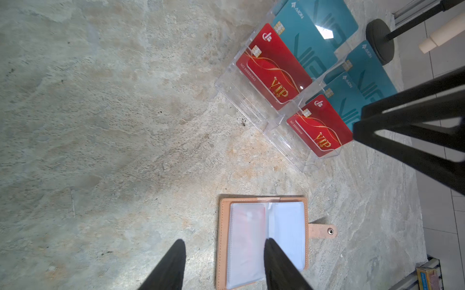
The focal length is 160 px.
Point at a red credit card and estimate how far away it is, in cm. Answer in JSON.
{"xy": [268, 63], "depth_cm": 20.5}
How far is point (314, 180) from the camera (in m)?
0.292
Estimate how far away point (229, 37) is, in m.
0.246
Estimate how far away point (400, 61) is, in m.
0.514
